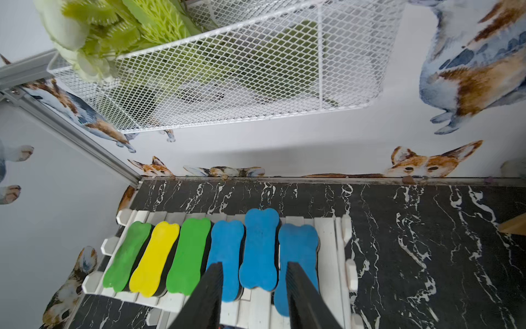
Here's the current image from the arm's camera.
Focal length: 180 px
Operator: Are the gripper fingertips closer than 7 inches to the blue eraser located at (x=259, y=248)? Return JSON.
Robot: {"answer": true}
